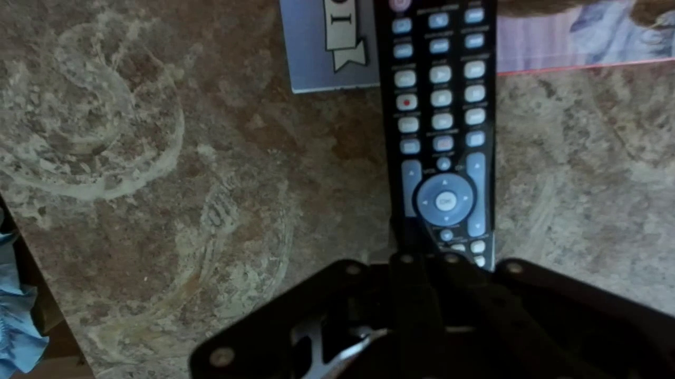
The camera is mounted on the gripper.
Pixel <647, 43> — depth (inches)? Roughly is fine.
7in
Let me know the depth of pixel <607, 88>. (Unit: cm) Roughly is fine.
18cm
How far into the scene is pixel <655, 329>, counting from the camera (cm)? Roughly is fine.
9cm
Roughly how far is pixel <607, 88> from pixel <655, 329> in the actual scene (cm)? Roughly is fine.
13cm
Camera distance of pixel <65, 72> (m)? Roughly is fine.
0.20m
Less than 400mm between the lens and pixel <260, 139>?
yes
